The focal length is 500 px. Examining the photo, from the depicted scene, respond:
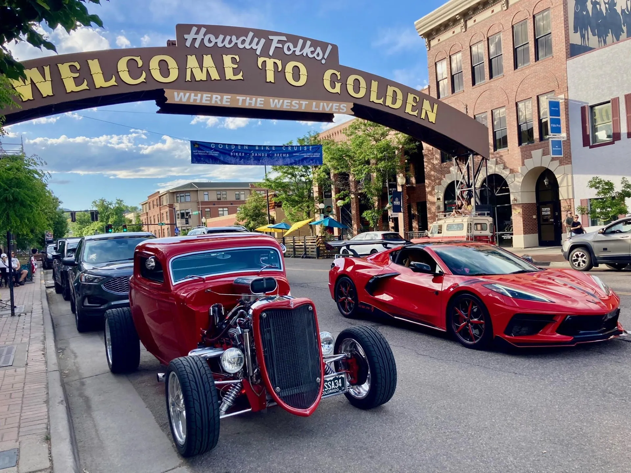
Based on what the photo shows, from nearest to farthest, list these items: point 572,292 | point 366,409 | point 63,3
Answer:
point 63,3
point 366,409
point 572,292

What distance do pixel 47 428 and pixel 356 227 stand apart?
114 feet

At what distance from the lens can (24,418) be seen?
4.67 metres

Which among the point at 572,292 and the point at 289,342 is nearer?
the point at 289,342

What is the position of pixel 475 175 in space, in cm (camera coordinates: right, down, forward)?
(786, -300, 2458)

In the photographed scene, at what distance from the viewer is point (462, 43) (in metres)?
27.8

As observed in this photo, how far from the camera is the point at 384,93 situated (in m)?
20.4

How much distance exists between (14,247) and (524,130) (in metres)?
33.2

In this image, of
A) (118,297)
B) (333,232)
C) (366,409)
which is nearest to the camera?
(366,409)

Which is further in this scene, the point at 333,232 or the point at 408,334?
the point at 333,232

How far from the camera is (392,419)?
175 inches

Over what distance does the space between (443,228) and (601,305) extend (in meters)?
14.2

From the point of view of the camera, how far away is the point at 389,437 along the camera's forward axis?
4.06m

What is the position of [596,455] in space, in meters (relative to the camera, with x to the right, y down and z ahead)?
(1.98, 1.55, 3.53)

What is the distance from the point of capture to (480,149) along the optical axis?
76.2 ft

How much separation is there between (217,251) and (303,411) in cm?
212

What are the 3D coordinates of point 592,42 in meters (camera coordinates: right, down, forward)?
(13.15, -9.21, 23.78)

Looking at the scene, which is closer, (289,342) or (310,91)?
(289,342)

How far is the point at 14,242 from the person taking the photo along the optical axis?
2705cm

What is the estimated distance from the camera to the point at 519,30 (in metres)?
24.6

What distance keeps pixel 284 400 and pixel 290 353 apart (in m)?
0.36

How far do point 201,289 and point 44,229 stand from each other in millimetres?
12082

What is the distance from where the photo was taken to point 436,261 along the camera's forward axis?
7375mm
